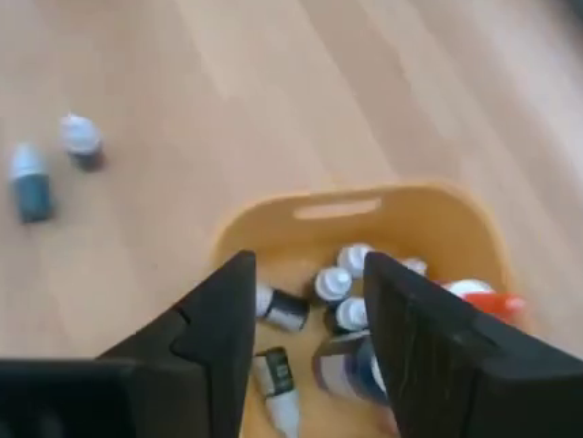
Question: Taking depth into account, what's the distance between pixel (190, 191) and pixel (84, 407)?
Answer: 24.9 cm

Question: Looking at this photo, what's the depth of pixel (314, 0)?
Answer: 35.0 cm

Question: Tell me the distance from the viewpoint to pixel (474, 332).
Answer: 7.1 cm

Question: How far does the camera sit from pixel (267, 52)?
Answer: 32.4 cm

